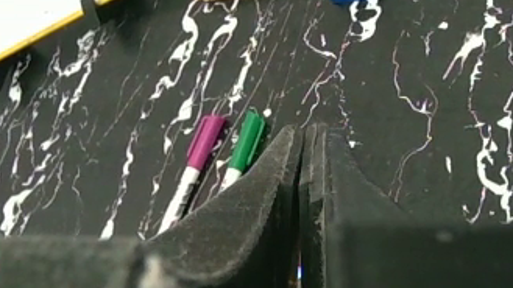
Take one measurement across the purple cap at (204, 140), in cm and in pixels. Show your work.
Real size: about 4.0 cm
Endpoints: (192, 167), (216, 115)
Size in the image = sqrt((216 - 192)^2 + (167 - 115)^2) = 57 px
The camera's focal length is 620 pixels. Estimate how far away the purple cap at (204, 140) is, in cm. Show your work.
Depth = focal length * real size / size in the image = 620 * 4.0 / 57 = 43.5 cm
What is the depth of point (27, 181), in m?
0.526
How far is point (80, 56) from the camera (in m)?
0.581
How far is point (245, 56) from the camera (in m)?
0.469
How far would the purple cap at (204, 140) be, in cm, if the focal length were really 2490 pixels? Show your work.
Depth = focal length * real size / size in the image = 2490 * 4.0 / 57 = 174.7 cm
